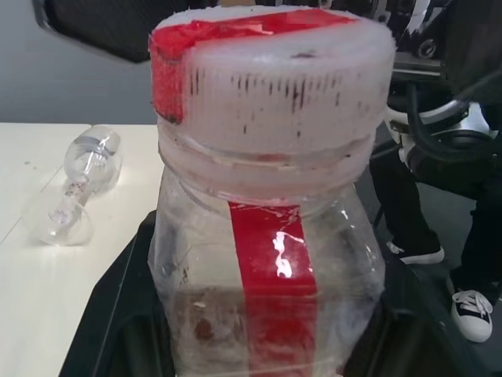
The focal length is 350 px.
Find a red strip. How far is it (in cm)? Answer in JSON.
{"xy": [275, 262], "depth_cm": 5.8}
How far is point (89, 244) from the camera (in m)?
0.361
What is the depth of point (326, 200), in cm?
6.1
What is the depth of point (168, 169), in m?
0.066
